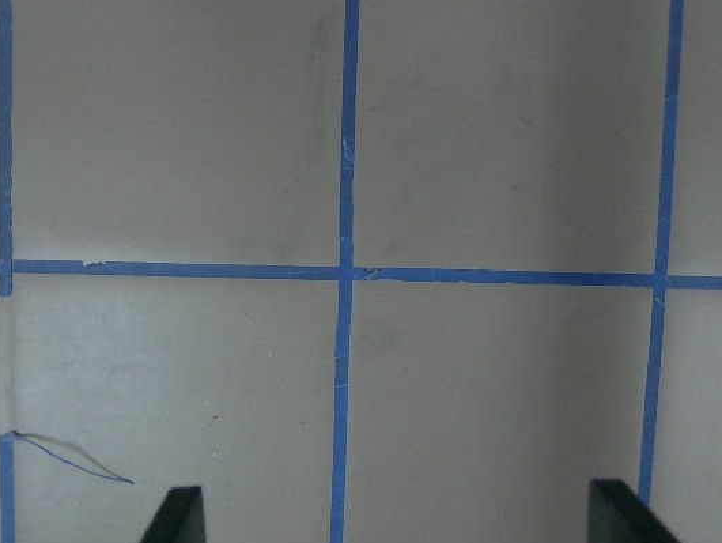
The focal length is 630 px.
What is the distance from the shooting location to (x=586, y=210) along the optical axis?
1.564 ft

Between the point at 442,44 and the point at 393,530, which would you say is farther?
the point at 393,530

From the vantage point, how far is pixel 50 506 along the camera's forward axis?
46.9 centimetres

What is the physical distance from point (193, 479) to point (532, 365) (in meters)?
0.271

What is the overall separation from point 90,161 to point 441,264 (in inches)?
10.45

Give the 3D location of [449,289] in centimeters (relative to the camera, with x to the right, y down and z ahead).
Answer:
(6.6, 1.3, 47.5)

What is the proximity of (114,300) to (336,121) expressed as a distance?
20.8 centimetres

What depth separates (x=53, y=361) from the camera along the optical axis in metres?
0.460

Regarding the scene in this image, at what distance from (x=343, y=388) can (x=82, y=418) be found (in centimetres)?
19.5

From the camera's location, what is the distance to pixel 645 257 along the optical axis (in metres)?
0.483

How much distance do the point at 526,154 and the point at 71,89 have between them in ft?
1.088

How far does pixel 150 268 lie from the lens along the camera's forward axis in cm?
45.9

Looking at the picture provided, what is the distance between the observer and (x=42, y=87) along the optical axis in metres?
0.442

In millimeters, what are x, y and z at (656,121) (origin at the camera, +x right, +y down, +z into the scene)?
(219, -111, 474)

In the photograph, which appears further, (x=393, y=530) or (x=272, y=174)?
(x=393, y=530)

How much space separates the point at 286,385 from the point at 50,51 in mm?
293

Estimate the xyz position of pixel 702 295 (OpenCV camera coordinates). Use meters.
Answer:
(0.260, 0.019, 0.489)

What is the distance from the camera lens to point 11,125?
0.443 m

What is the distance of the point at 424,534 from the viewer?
0.491m

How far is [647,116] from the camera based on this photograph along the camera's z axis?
0.473 m
